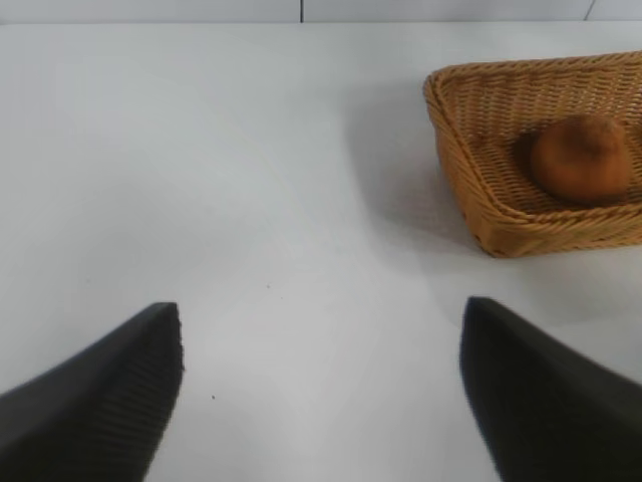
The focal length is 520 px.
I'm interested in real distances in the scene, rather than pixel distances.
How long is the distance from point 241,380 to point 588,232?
281mm

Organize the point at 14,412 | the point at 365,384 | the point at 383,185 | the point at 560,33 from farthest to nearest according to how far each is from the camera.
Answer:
the point at 560,33, the point at 383,185, the point at 365,384, the point at 14,412

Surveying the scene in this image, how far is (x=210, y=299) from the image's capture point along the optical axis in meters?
0.406

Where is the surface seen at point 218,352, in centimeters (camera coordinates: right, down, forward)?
(-7.9, 9.1, 37.8)

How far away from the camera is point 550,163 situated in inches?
18.53

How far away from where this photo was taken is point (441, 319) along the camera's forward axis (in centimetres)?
40.6

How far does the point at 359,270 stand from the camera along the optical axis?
1.416ft

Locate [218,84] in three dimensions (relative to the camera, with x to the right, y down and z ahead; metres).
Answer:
(-0.122, -0.160, 0.583)

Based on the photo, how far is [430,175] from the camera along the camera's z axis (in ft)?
1.669

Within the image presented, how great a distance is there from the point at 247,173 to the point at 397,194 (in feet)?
0.476

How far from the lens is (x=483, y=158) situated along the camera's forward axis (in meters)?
0.507

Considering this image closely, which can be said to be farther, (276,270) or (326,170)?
(326,170)

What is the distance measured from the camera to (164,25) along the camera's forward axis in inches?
25.72

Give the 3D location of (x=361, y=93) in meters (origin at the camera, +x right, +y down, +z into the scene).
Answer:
(0.039, -0.151, 0.587)

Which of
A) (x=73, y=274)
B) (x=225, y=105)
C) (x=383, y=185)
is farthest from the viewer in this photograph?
(x=225, y=105)

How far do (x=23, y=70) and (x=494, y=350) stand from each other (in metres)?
0.634

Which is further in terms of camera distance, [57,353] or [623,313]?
[623,313]

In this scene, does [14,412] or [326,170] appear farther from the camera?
[326,170]

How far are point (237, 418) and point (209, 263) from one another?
0.131 meters

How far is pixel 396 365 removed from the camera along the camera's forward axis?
14.93 inches

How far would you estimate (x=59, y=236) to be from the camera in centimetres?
43.8

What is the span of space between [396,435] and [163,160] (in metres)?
0.328

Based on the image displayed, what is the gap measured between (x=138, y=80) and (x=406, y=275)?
0.374 m
